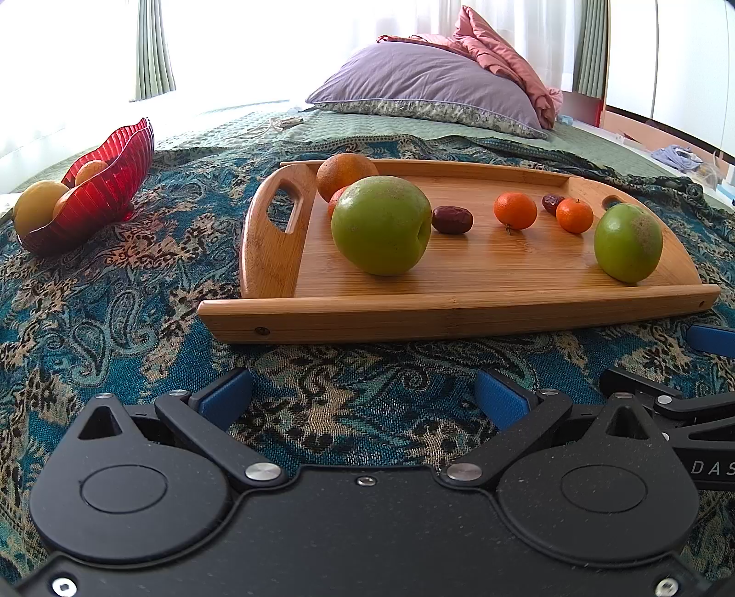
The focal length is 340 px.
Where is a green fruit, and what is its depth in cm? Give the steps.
Pixel: (381, 218)
Endpoints: (367, 272), (395, 176)
Size in the image = sqrt((395 - 367)**2 + (272 - 176)**2) = 100 px
Real size ~ 5.6 cm
Depth = focal length * real size / size in the image = 340 * 5.6 / 100 = 19.0 cm
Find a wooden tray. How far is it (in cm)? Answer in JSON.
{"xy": [488, 280], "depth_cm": 20.6}
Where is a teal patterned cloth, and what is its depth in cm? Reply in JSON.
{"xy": [105, 316], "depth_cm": 18.2}
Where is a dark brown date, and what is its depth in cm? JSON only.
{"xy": [448, 218], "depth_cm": 24.2}
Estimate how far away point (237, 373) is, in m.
0.13
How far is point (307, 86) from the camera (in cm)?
141.0
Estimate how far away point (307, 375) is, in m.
0.15
